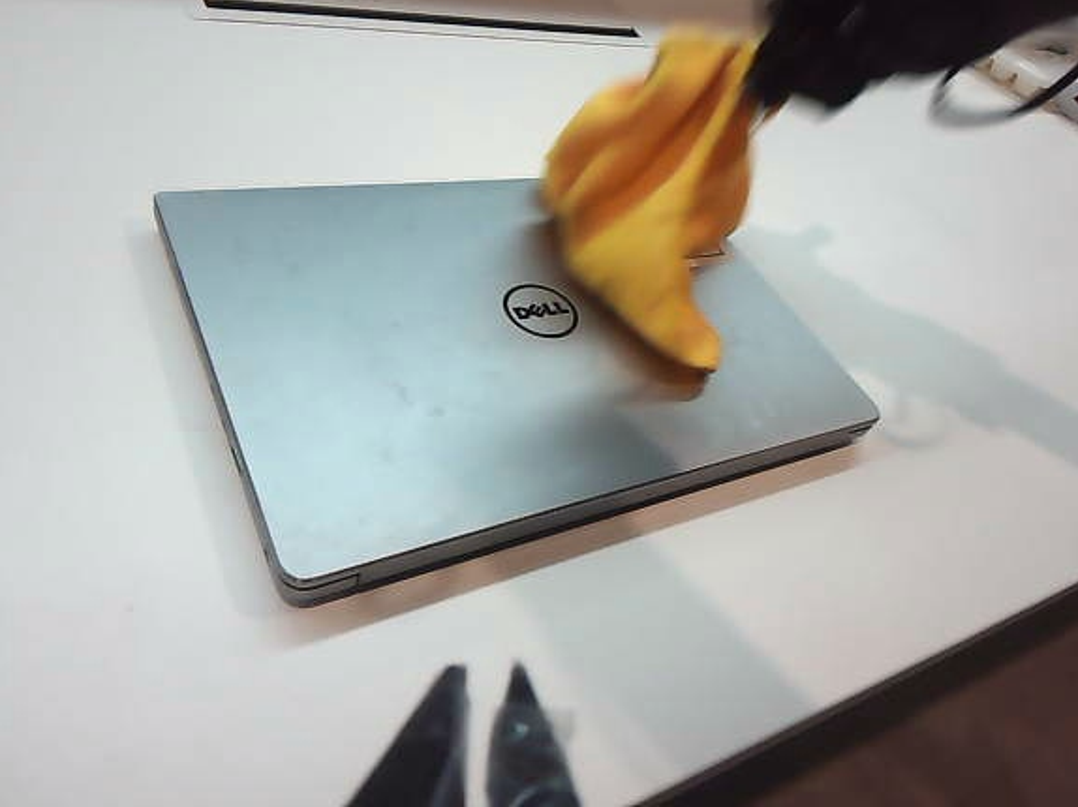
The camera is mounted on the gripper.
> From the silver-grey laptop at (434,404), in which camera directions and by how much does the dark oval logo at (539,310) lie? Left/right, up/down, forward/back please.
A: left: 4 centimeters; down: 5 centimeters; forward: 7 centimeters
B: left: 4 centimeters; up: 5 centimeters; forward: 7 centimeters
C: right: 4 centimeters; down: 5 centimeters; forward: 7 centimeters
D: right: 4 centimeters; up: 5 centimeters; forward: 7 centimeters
D: right: 4 centimeters; up: 5 centimeters; forward: 7 centimeters
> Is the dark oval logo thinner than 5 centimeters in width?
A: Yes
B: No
A: Yes
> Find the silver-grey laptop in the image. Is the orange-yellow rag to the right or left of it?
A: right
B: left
A: right
